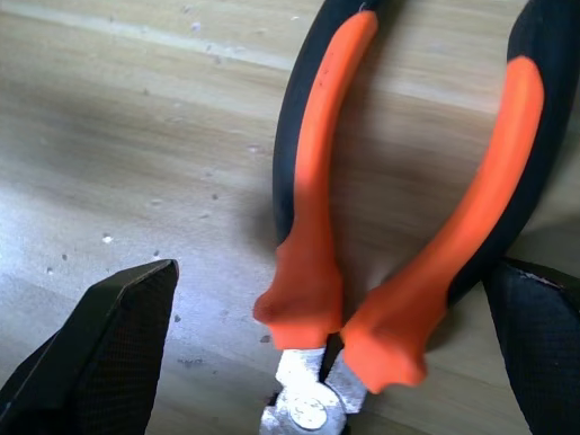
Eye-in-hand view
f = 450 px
The estimated depth of the orange-and-black pliers located at (315, 214) from the camera is ten centimetres.
The estimated depth of the point at (431, 193) from the camera is ten centimetres.
Comparing the point at (106, 53) with the point at (425, 401), the object at greater depth is the point at (106, 53).
The point at (297, 131) lies at roughly ten centimetres from the camera.
Measured in 3D, the distance from the orange-and-black pliers located at (315, 214) to the point at (515, 372) is five centimetres.
